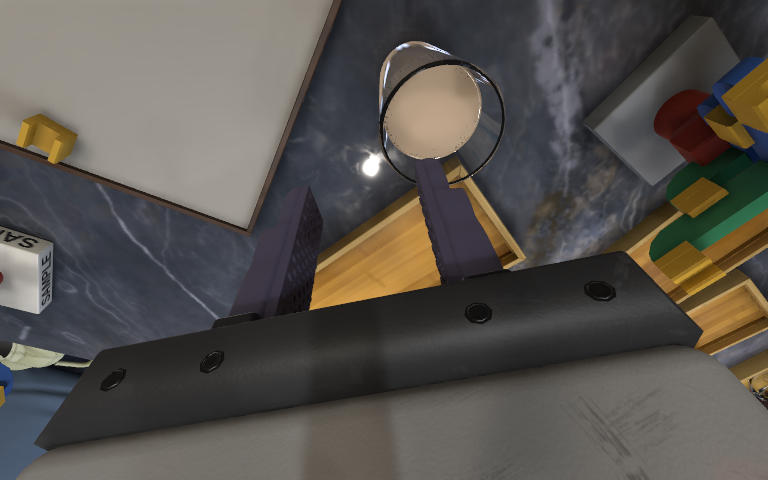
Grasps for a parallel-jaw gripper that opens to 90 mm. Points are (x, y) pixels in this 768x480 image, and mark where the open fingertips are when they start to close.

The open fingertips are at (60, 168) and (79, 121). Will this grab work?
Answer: Yes

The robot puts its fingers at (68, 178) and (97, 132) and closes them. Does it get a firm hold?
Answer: No

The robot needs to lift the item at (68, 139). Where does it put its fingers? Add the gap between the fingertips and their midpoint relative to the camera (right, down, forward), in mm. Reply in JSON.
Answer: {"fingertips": [[18, 118], [85, 154]], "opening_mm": 52, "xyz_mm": [-302, -94, 309]}

